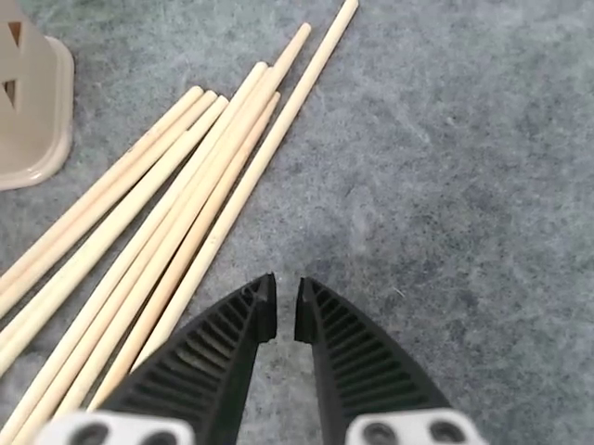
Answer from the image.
(1) What's the as-the-crow-flies distance from the spot at (134, 137) to the chopsticks seen at (187, 204) in inches?
Solution: 1.6
(2) Looking at this photo, what's the depth of the spot at (225, 220) in inches?
Solution: 6.1
(3) distance camera the spot at (409, 372)
I need it in inches.
Solution: 3.6
(4) Quick one: how much further out is the spot at (190, 162) than the spot at (451, 332) in inches?
Solution: 1.1
(5) How far is the chopsticks seen at (187, 204) from where the picture was taken in inches?
Solution: 6.2
(6) Does the spot at (312, 426) or the spot at (370, 142) sit farther from the camera?
Solution: spot at (370, 142)
(7) The spot at (134, 137) is how far from the camera in inches?
Solution: 6.8
(8) What's the length of the vector from the spot at (312, 426) to the spot at (190, 162) in inches?
Solution: 4.1
